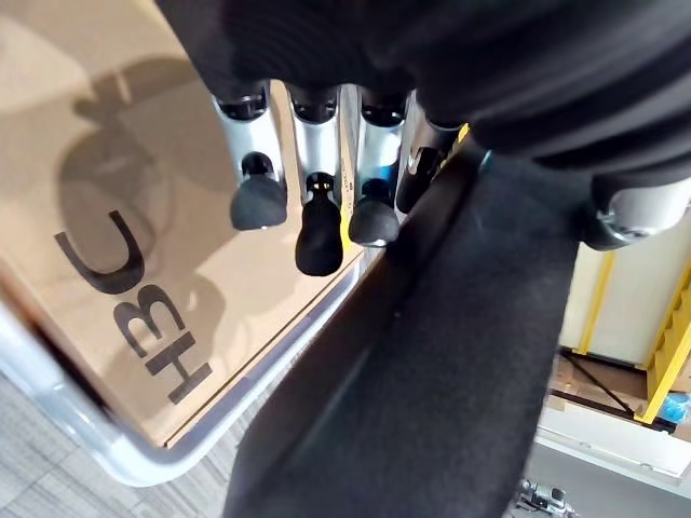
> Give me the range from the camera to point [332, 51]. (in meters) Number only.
0.066
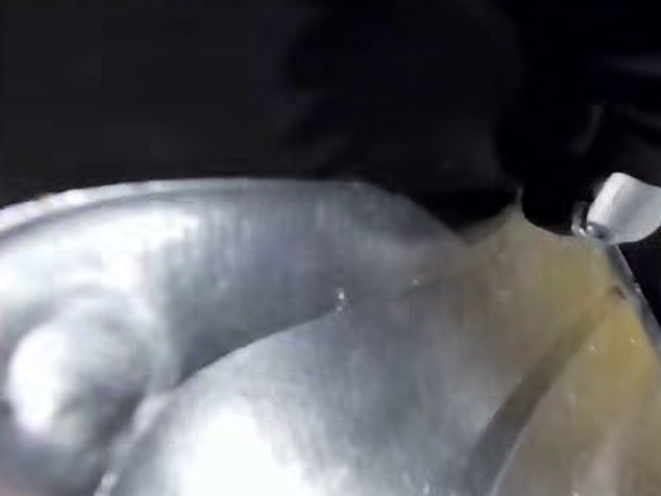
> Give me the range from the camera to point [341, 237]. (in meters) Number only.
0.075
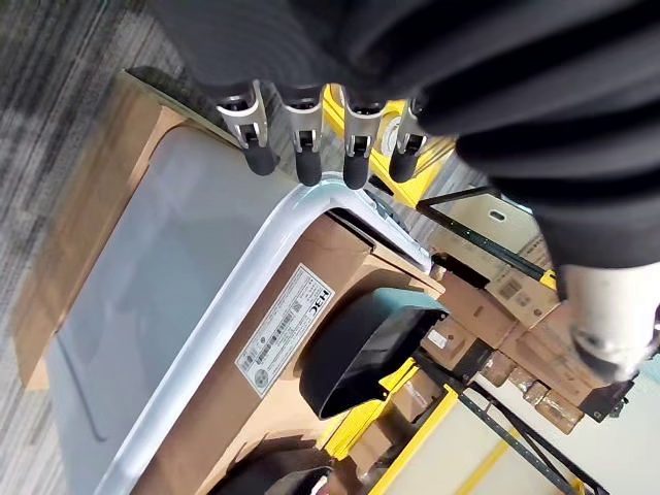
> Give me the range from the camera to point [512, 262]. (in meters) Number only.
0.826
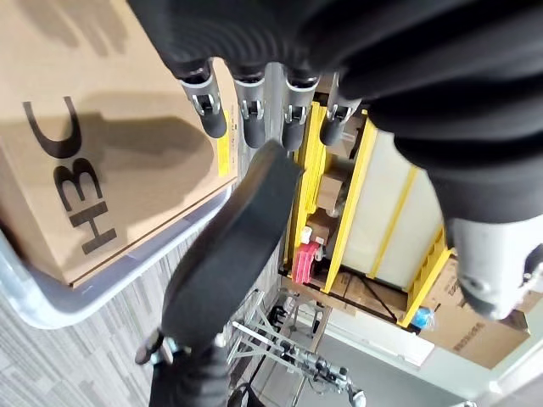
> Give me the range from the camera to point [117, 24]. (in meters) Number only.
0.252
